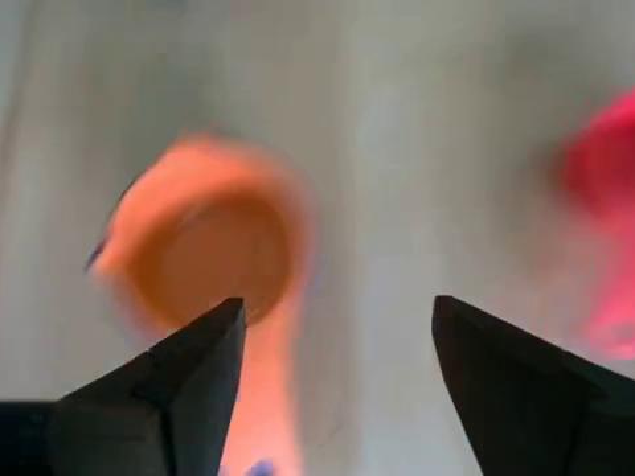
Would the tool's pointing direction hit within 2.8cm of the orange cup @ (x=208, y=251)? Yes or no?
no
Report the distance the orange cup @ (x=208, y=251) lies ahead of the fingertips along the gripper's heading. Report lengths in centimeters.
11.1
